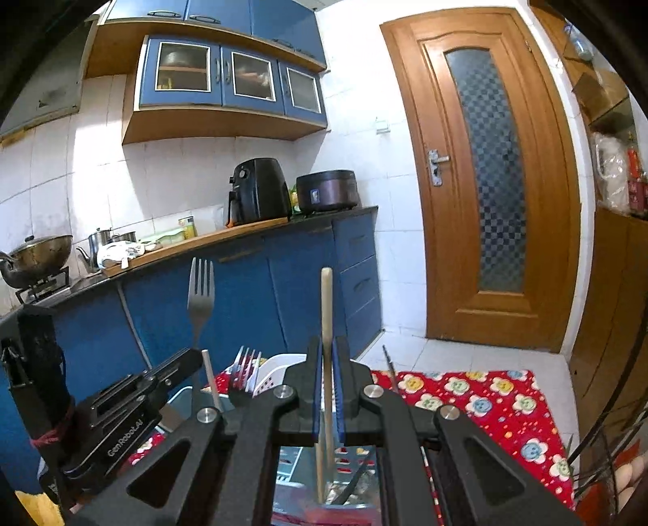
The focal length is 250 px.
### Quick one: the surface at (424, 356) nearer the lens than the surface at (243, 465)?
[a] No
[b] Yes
[a] No

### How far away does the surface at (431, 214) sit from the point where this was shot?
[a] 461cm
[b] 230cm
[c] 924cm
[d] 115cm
[d] 115cm

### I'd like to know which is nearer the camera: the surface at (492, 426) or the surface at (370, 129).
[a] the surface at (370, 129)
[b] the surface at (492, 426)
[b] the surface at (492, 426)

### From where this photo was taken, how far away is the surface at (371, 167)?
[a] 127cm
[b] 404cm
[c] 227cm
[a] 127cm

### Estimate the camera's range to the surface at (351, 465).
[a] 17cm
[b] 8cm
[a] 17cm

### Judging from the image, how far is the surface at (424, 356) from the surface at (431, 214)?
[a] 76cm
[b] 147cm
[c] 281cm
[a] 76cm

